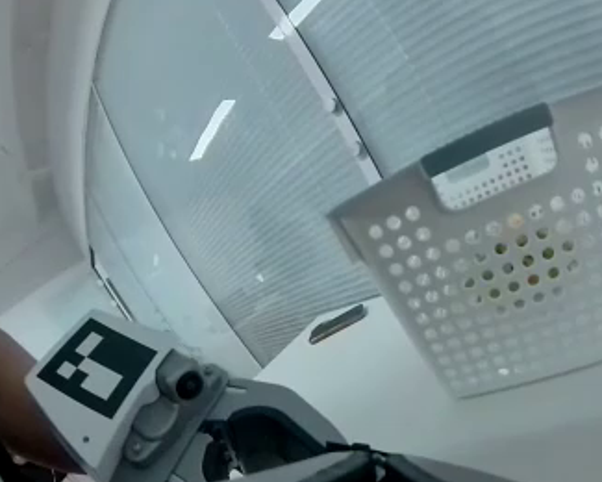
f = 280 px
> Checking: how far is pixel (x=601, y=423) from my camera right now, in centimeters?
9.4 centimeters
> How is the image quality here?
The picture is somewhat soft and hazy, with bright light reflections on the glass.
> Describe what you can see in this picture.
A light grey perforated basket with a dark handle grip sits on a white surface in front of glass panels, with a gripper bearing a black-and-white square marker at the lower left.
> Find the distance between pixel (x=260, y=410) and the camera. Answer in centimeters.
16.0 centimeters
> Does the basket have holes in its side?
Yes, it does.
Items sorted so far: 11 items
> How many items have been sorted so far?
So far, 11 items have been sorted.
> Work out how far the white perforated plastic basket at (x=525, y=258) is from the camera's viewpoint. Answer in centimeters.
15.2 centimeters
